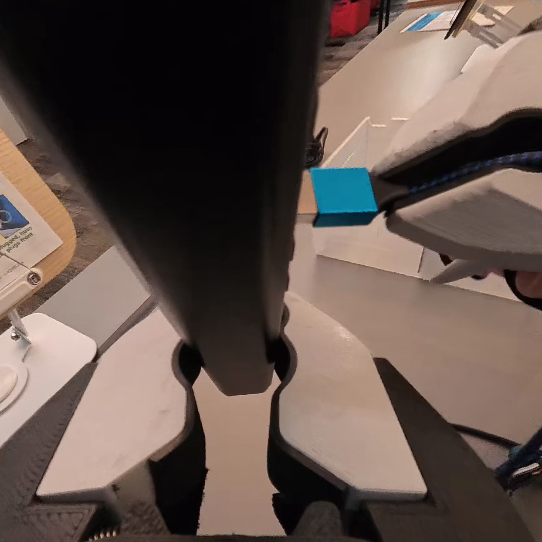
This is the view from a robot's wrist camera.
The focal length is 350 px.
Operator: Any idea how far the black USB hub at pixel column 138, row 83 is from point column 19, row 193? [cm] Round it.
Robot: around 37 centimeters
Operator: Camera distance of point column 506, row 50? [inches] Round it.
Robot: around 4 inches
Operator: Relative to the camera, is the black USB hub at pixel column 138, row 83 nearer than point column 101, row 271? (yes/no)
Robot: yes
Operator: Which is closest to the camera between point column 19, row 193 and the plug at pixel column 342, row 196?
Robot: the plug at pixel column 342, row 196
